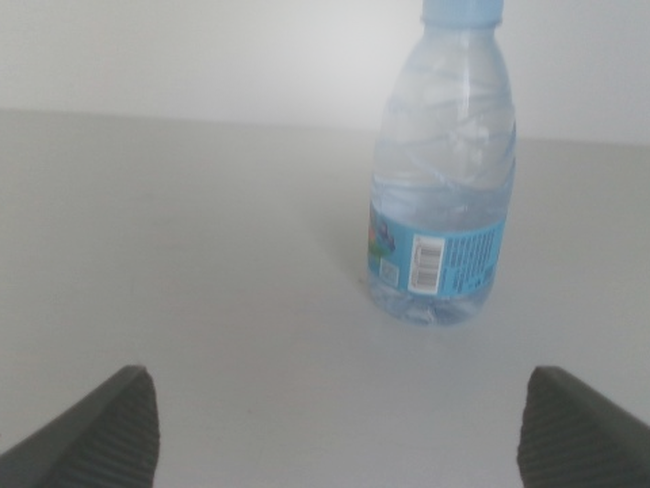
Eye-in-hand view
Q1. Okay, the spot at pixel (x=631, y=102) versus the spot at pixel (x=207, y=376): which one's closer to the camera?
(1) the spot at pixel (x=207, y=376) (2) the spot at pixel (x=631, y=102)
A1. (1)

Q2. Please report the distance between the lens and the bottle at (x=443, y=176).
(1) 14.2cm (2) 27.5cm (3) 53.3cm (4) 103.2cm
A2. (2)

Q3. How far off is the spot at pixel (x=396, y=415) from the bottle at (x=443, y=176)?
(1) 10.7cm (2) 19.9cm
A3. (1)

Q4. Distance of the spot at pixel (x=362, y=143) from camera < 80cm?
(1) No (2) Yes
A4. (2)

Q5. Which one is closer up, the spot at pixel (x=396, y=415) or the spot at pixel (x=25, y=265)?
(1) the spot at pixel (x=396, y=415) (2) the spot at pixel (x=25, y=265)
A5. (1)

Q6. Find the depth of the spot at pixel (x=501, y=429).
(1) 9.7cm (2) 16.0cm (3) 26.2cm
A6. (3)

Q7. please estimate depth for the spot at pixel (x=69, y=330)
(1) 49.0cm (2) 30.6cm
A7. (2)

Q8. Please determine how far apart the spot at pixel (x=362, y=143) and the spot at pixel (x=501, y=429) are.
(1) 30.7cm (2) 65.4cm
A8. (1)

